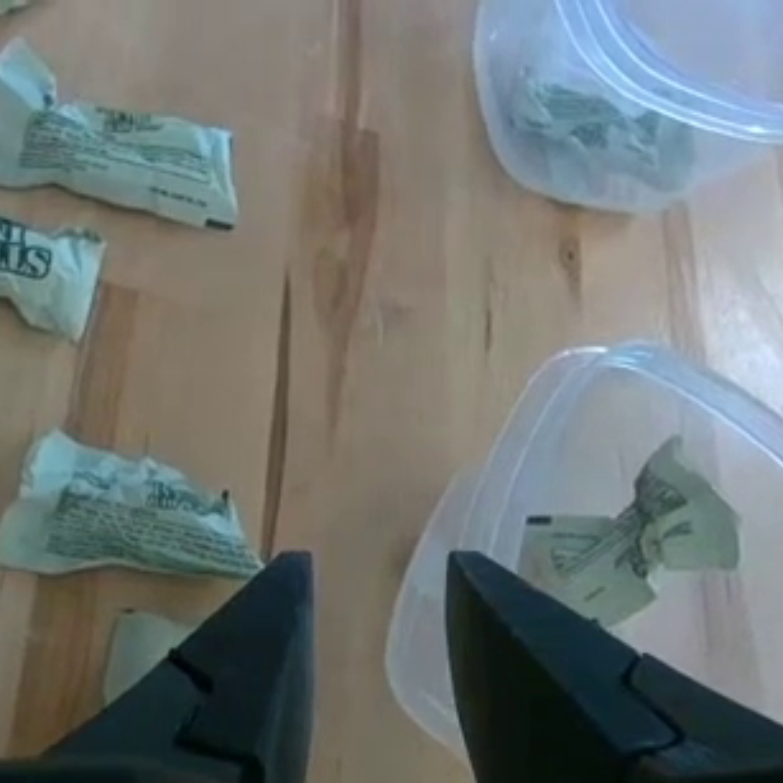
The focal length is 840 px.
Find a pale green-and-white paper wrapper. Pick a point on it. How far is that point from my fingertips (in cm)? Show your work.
Where the fingertips would meet: at (399, 596), depth ≈ 10.9 cm
Pale green-and-white paper wrapper: at (105, 508), depth ≈ 15.5 cm
Ahead = object depth - fingertip depth = 15.5 - 10.9 = 4.6 cm
Right of the fingertips ≈ -5.0 cm
Down from the fingertips ≈ -0.8 cm
Distance = √(ahead² + right² + down²) = √(4.6² + (-5.0)² + (-0.8)²) = 6.8 cm
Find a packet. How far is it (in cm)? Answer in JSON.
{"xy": [139, 161], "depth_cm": 18.2}
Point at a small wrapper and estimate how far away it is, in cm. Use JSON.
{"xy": [592, 557], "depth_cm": 18.2}
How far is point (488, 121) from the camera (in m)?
0.234
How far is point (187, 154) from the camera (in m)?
0.187
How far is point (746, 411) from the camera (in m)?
0.162
